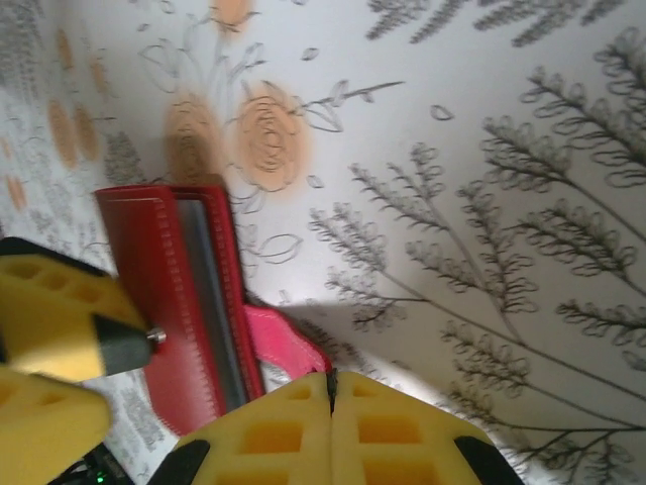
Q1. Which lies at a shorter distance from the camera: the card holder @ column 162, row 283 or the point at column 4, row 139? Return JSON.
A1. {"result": "card holder @ column 162, row 283"}

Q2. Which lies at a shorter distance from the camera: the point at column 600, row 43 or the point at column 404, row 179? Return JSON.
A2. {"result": "point at column 600, row 43"}

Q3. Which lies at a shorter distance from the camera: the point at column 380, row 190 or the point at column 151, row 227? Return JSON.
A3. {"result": "point at column 380, row 190"}

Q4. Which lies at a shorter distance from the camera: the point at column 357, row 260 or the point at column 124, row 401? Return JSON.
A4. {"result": "point at column 357, row 260"}

